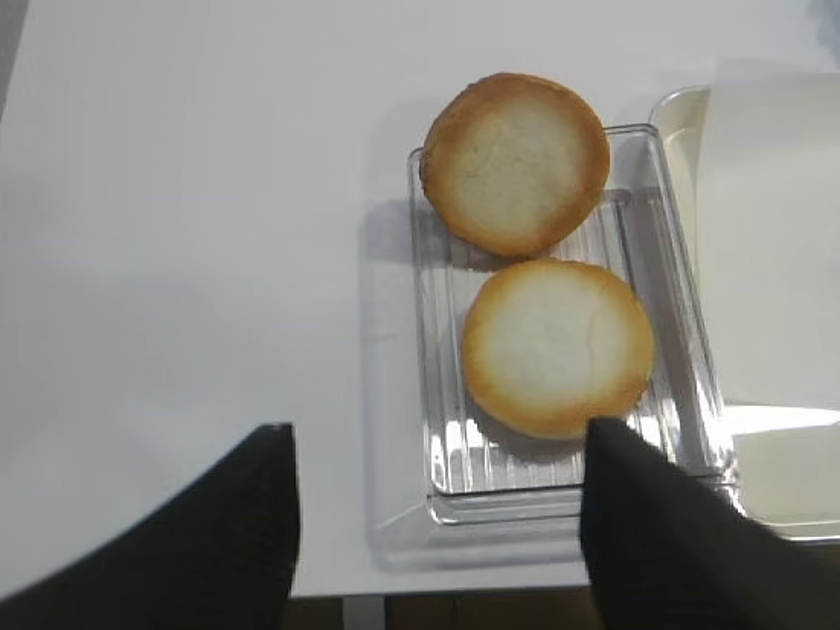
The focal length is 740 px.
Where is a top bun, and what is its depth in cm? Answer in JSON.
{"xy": [517, 156], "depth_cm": 38.5}
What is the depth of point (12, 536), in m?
0.39
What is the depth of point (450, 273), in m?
0.43
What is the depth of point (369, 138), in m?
0.47
